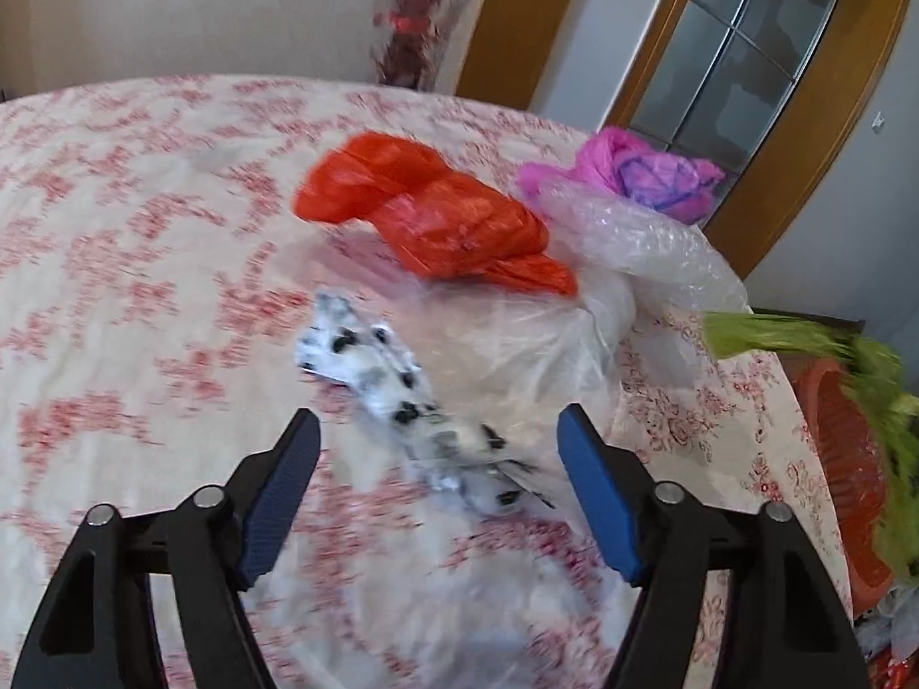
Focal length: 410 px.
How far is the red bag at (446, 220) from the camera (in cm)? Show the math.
True span ≈ 5.0 cm
Opposite edges: (420, 275), (469, 175)
Span in the image = √((469 - 420)² + (275 - 175)²) = 111 px
Depth = focal length · true span / span in the image = 410 · 5.0 / 111 = 18.5 cm
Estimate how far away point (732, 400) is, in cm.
20.9
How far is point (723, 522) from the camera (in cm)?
6.4
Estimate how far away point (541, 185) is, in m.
0.197
